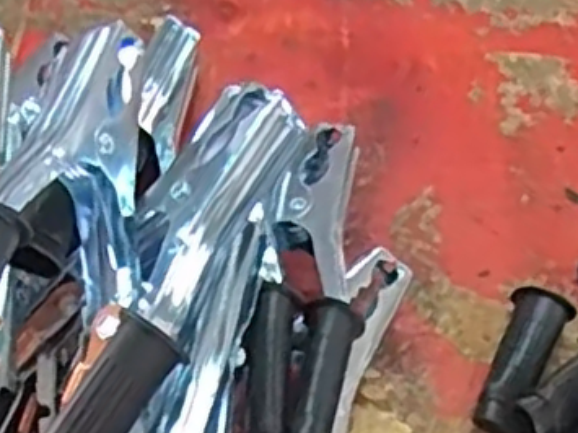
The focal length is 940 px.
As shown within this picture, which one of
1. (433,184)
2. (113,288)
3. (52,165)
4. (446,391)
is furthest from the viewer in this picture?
(433,184)

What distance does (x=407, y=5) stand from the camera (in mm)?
511

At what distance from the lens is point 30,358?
1.016 feet

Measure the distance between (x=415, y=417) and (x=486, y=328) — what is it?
53mm

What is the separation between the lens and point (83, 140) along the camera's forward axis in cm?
28.0

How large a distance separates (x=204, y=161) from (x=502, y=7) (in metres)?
0.274

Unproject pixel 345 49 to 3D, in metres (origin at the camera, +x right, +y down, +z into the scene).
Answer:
(0.029, -0.085, 0.488)

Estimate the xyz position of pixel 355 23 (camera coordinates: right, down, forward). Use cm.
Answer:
(3.5, -10.1, 50.0)

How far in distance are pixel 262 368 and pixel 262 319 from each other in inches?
0.67

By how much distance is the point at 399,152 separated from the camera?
0.454m

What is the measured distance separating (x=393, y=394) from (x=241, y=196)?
0.129m

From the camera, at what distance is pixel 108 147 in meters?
0.290

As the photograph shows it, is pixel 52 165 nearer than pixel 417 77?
Yes

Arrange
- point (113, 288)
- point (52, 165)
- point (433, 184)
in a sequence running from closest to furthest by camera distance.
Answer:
point (52, 165) → point (113, 288) → point (433, 184)

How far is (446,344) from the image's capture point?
398 millimetres

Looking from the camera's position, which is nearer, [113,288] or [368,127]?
[113,288]

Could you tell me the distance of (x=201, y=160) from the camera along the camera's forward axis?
299 millimetres

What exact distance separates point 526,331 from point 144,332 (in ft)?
0.606

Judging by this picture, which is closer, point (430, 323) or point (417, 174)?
point (430, 323)

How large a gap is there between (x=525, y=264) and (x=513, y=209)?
0.030 metres

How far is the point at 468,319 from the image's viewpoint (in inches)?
15.96

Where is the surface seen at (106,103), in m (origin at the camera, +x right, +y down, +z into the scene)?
(-0.057, -0.035, 0.292)

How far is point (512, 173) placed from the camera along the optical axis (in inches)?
17.78
